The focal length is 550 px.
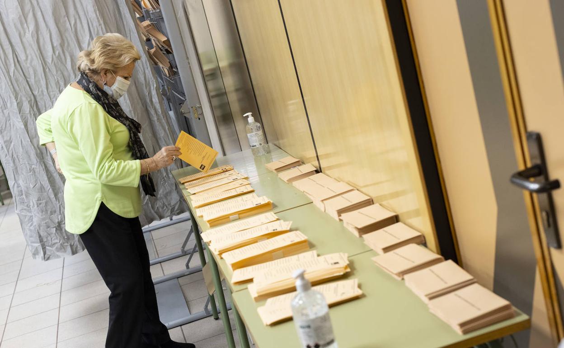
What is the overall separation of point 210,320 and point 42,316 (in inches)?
59.0

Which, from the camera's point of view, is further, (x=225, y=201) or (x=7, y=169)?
(x=7, y=169)

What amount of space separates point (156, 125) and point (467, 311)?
3.09m

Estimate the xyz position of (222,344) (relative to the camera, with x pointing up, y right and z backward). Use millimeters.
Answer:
(-966, -339, -3090)

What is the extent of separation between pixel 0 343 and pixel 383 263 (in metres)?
3.26

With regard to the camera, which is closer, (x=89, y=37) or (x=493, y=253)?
(x=493, y=253)

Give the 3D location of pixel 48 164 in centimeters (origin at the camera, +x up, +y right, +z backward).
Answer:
(7, -162, -379)

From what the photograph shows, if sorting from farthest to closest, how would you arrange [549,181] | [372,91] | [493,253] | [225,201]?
[225,201]
[372,91]
[493,253]
[549,181]

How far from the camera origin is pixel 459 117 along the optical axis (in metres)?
1.36

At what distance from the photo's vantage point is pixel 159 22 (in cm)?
487

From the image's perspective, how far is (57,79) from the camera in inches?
145

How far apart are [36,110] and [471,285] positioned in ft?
10.7

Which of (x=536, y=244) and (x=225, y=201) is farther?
(x=225, y=201)

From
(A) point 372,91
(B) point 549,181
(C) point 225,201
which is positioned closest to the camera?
(B) point 549,181

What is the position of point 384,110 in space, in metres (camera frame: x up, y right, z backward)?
(0.19, 0.32, -1.68)

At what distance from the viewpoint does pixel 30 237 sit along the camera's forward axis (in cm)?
394

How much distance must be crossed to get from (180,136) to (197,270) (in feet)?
5.31

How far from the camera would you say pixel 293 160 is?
296 cm

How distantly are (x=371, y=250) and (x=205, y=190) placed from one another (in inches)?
51.5

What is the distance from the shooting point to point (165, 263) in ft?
15.0

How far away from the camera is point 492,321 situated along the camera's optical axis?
1.18 metres

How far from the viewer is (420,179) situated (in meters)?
1.55

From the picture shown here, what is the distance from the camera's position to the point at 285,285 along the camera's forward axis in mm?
1503
